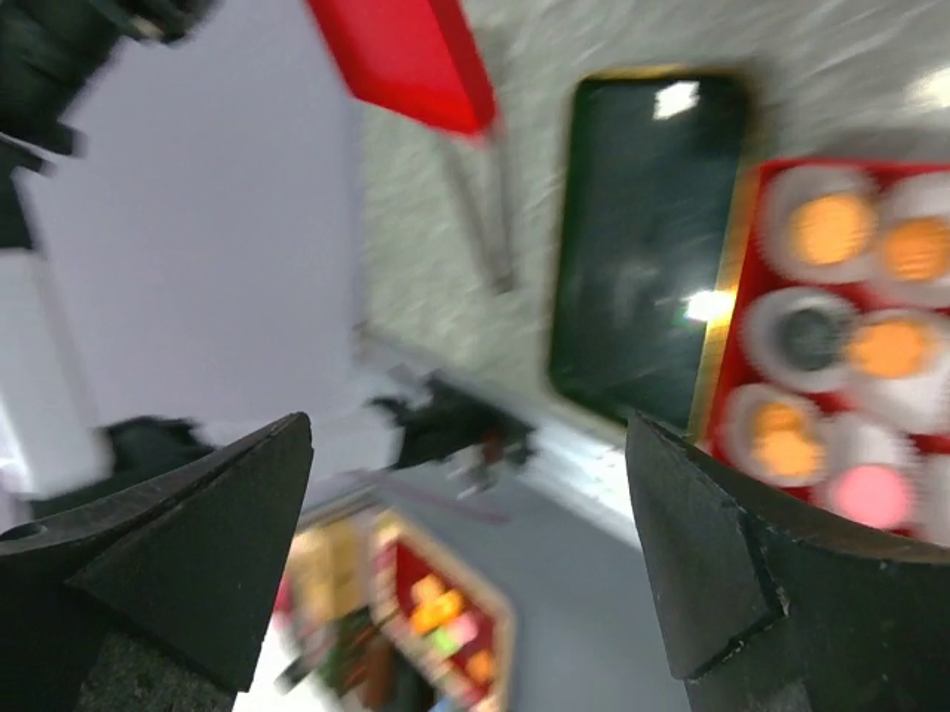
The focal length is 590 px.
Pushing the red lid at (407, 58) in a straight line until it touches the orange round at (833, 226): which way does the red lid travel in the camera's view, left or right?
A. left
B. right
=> B.
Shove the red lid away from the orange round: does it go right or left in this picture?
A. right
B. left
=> B.
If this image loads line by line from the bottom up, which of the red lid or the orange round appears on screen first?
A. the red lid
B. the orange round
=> B.
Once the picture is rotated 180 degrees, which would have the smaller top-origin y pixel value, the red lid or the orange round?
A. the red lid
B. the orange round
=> B.
